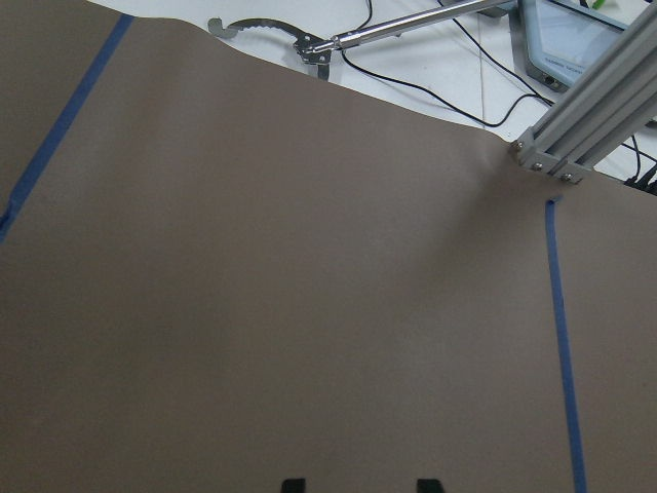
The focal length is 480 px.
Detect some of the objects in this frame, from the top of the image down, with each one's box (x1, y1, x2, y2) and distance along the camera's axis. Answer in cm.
- metal reacher grabber tool: [208, 0, 509, 80]; 57.4 cm
- silver aluminum extrusion post: [514, 3, 657, 183]; 36.8 cm
- blue tape strip: [0, 14, 133, 243]; 30.3 cm
- blue tape strip: [545, 197, 587, 493]; 32.5 cm

